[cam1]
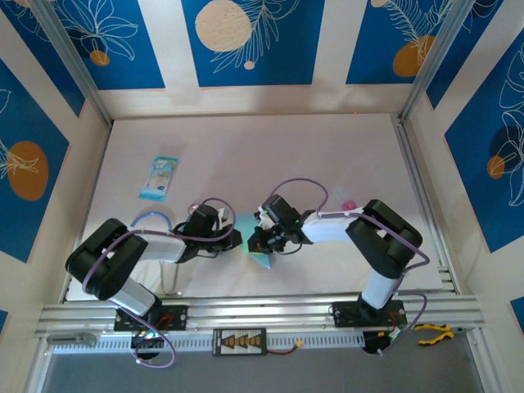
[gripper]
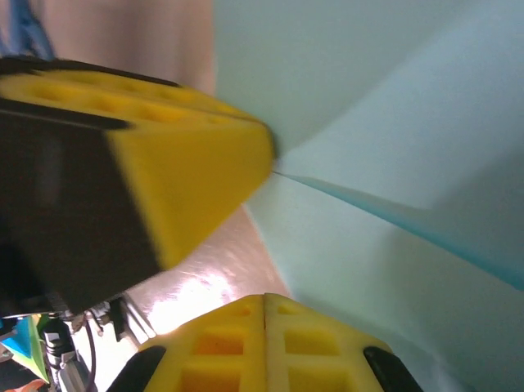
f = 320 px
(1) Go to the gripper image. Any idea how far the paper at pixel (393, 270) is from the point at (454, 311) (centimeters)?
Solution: about 1.4 centimeters
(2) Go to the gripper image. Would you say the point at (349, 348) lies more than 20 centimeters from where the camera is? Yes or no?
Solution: no
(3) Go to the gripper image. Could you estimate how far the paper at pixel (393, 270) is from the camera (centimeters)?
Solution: about 7.6 centimeters
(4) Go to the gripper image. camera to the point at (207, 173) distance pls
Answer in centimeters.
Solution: about 7.6 centimeters
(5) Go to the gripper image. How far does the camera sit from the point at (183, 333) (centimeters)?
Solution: about 6.8 centimeters
